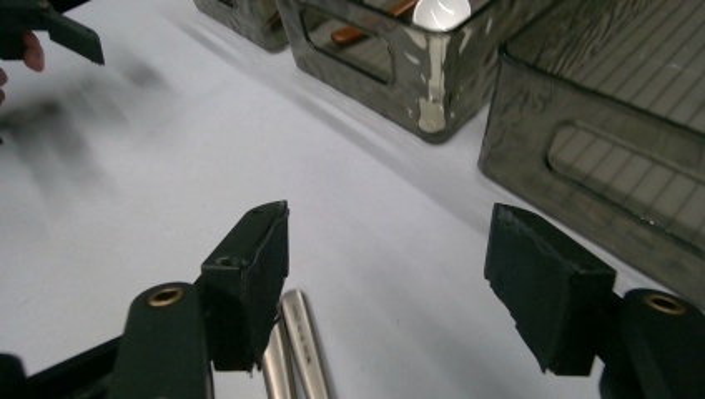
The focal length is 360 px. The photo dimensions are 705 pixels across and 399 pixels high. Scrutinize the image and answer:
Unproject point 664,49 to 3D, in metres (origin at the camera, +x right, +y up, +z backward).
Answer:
(0.208, 0.101, -0.238)

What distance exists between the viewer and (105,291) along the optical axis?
0.205 metres

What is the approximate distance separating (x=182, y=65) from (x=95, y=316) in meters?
0.229

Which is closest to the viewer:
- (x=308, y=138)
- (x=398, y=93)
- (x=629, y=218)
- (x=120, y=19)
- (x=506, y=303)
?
(x=506, y=303)

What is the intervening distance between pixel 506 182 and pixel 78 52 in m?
0.320

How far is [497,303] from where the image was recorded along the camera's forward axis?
16.6cm

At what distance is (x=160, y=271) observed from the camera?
0.677ft

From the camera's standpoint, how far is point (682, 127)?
0.372 ft

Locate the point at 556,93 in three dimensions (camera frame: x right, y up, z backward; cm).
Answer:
(7.8, 4.1, -13.7)

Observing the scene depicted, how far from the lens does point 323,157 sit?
23.5cm

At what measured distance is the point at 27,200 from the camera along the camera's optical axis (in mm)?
260

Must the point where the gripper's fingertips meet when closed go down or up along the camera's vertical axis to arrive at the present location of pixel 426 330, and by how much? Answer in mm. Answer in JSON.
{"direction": "down", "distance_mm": 51}

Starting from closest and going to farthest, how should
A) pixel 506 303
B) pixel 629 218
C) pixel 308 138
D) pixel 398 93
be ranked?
pixel 506 303 < pixel 629 218 < pixel 398 93 < pixel 308 138

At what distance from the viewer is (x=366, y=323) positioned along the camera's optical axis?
171mm

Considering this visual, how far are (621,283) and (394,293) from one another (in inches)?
4.05

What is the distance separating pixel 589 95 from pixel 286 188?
16.1cm

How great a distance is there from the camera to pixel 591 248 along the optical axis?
17.3cm

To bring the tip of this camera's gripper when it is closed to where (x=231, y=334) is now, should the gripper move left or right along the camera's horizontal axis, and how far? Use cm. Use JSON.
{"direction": "left", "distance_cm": 3.2}

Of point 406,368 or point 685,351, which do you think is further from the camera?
point 406,368

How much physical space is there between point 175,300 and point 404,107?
0.602ft

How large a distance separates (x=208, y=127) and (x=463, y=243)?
202mm

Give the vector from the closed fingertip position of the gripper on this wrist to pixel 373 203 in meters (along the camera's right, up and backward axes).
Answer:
(0.003, 0.007, -0.096)

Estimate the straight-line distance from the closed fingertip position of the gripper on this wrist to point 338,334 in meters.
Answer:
0.081

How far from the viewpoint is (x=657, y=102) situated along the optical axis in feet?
0.703

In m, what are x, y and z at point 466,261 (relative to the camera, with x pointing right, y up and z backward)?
(0.057, -0.030, -0.180)

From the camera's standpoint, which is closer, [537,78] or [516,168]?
[537,78]
